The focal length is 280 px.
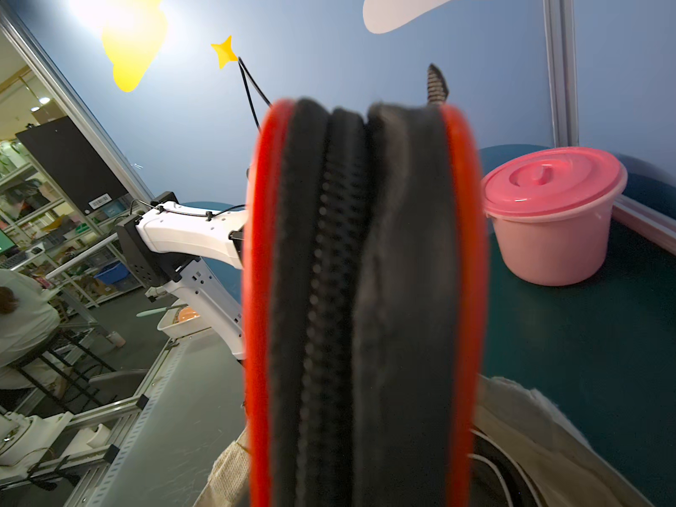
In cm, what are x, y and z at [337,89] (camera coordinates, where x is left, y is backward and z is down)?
(0.1, -63.2, -34.8)

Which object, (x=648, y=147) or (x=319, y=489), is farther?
(x=648, y=147)

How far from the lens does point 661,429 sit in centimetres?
35.3

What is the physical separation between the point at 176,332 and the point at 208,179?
22.97 inches

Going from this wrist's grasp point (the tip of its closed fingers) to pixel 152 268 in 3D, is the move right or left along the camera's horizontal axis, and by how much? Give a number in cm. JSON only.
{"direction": "left", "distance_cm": 26.9}

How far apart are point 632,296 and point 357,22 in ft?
2.24

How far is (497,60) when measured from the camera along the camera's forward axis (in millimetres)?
587

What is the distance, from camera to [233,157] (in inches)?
28.87

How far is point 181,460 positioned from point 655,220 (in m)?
1.02

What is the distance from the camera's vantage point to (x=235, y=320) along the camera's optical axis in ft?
1.73

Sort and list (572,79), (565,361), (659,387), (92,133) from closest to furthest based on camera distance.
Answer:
(659,387) < (565,361) < (572,79) < (92,133)

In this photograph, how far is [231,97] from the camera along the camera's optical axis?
0.66 m

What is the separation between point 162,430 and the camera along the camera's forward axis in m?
0.74

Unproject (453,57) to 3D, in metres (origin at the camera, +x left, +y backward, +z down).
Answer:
(-0.244, -0.588, -0.387)

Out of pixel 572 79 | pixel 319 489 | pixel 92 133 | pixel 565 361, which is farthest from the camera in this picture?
pixel 92 133

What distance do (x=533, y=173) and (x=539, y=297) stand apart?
0.722ft

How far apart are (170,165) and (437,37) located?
711mm

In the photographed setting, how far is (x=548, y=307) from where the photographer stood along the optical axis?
528 millimetres

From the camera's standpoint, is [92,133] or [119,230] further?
[92,133]

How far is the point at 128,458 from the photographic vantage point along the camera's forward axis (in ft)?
2.35

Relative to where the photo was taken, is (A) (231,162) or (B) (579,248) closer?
(B) (579,248)

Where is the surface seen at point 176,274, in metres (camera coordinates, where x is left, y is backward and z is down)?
(0.249, -0.437, 0.029)

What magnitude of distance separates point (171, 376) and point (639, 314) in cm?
111.8

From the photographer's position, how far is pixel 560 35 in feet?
1.79

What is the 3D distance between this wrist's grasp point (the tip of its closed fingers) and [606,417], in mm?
475

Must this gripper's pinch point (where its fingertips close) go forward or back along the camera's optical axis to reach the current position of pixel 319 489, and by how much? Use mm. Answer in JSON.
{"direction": "back", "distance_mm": 34}

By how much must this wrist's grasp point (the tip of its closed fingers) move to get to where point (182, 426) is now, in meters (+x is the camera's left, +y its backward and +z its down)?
(0.388, -0.625, 0.354)
